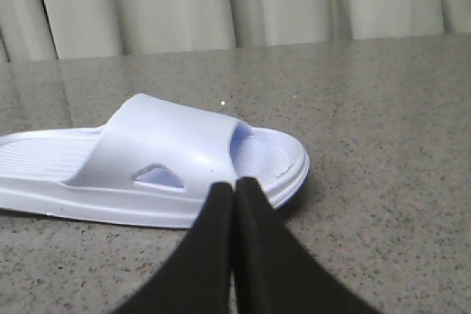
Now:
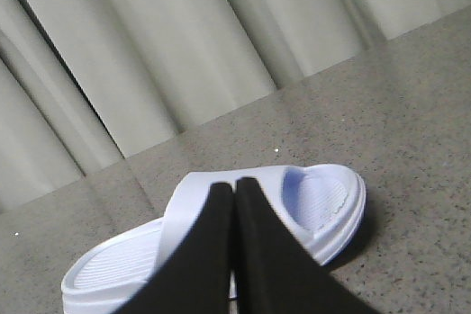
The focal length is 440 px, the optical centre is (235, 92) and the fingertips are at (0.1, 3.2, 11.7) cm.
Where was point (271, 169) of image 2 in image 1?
[224, 119]
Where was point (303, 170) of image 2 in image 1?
[250, 129]
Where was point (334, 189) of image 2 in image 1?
[277, 156]
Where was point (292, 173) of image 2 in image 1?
[241, 128]
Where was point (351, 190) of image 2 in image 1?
[297, 162]
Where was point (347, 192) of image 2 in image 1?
[292, 162]
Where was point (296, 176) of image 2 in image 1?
[243, 133]
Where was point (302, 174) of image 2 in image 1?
[249, 132]
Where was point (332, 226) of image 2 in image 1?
[270, 188]
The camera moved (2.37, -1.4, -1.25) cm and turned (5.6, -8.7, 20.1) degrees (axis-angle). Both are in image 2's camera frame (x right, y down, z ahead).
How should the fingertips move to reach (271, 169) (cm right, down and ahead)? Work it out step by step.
Same point in image 1: (224, 119)
Lens distortion: small
Without the rotation = (224, 119) rotated by (-5.6, 8.7, -20.1) degrees = (308, 153)
Disparity in x = 308 - 271 = 37 px
Pixels from centre = 308 - 235 = 73 px
Depth = (focal length * move right - pixels from centre * move ahead) / disparity = (440 * 2.37 - 73 * (-1.25)) / 37 = (1042.8 - (-91.25)) / 37 = 1134.05 / 37 = 30.6 cm
Right of the camera = (x - centre x) * depth / focal length = (271 - 235) * 30.6 / 440 = 2.5 cm
Down from the camera = (y - centre y) * depth / focal length = (169 - 92) * 30.6 / 440 = 5.4 cm
Offset = (right, down, depth) - fingertips = (2.5, 5.4, 30.6) - (0.1, 3.2, 11.7) = (2.4, 2.2, 18.9) cm
Is that point where the fingertips would close? no
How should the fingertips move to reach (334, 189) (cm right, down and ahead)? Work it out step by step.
Same point in image 1: (277, 156)
Lens distortion: small
Without the rotation = (277, 156) rotated by (-5.6, 8.7, -20.1) degrees = (374, 171)
Disparity in x = 374 - 334 = 40 px
Pixels from centre = 374 - 235 = 139 px
Depth = (focal length * move right - pixels from centre * move ahead) / disparity = (440 * 2.37 - 139 * (-1.25)) / 40 = (1042.8 - (-173.75)) / 40 = 1216.55 / 40 = 30.4 cm
Right of the camera = (x - centre x) * depth / focal length = (334 - 235) * 30.4 / 440 = 6.8 cm
Down from the camera = (y - centre y) * depth / focal length = (189 - 92) * 30.4 / 440 = 6.7 cm
Offset = (right, down, depth) - fingertips = (6.8, 6.7, 30.4) - (0.1, 3.2, 11.7) = (6.7, 3.5, 18.7) cm
Is that point where the fingertips would close? no
